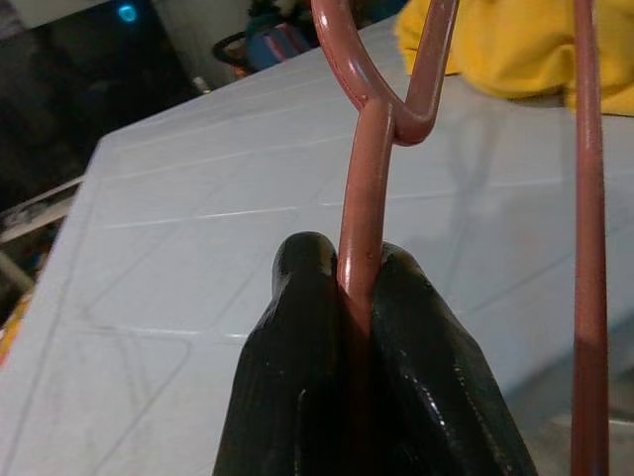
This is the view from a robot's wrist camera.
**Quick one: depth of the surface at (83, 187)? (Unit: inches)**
Approx. 21.2 in

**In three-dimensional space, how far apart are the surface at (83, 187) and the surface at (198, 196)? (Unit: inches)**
Approx. 10.1 in

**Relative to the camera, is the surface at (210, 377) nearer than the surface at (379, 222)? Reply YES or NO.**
NO

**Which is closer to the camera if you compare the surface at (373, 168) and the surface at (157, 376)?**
The surface at (373, 168)

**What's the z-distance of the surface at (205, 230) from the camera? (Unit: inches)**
Approx. 12.5 in

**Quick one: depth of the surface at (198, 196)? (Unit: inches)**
Approx. 14.9 in

